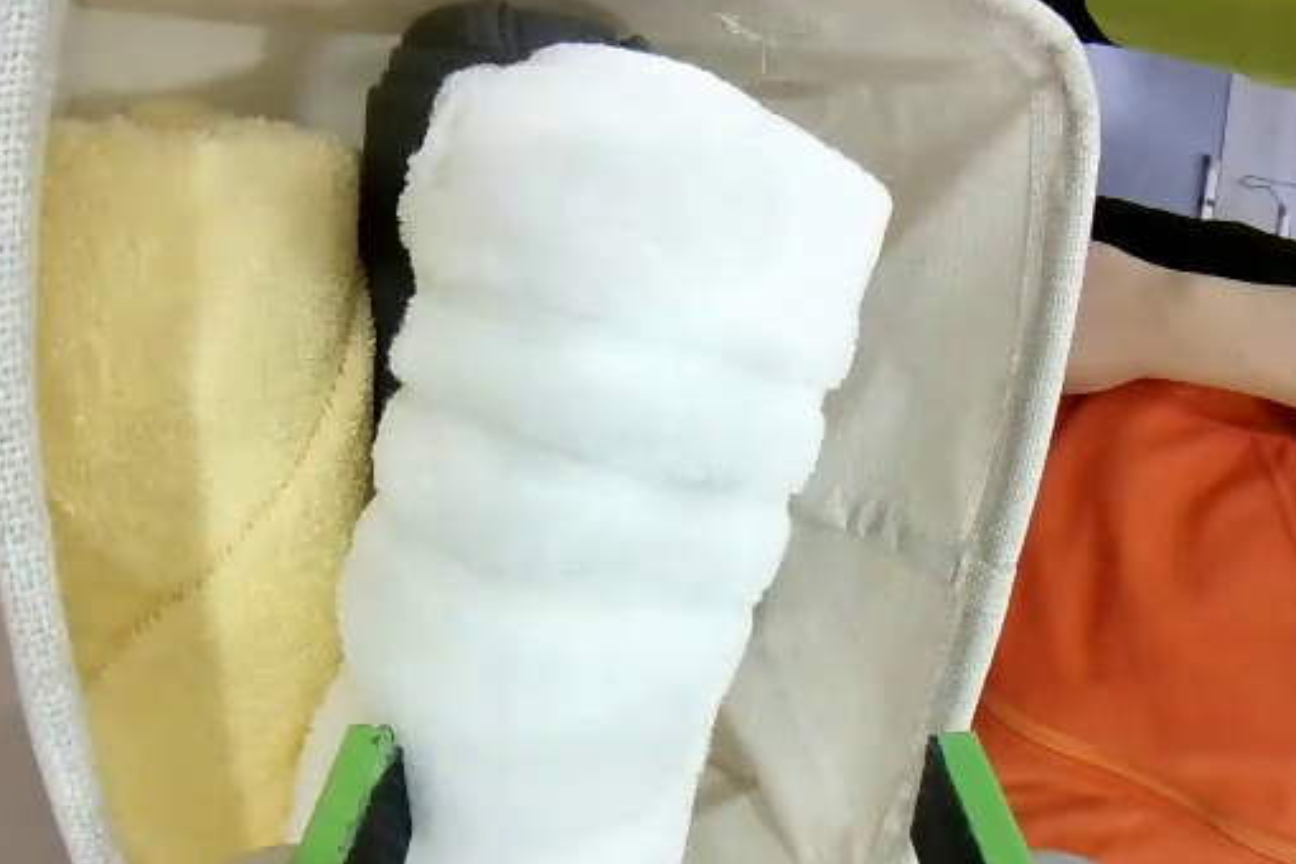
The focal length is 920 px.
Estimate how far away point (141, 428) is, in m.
0.149
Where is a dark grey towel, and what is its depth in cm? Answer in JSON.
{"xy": [438, 44], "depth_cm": 17.8}
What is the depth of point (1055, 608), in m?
0.495
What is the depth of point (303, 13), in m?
0.187
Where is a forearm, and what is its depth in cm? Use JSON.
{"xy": [1170, 313], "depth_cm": 46.0}
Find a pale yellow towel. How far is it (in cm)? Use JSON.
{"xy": [199, 476], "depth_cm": 15.8}
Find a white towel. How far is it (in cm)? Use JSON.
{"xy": [606, 476], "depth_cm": 13.9}
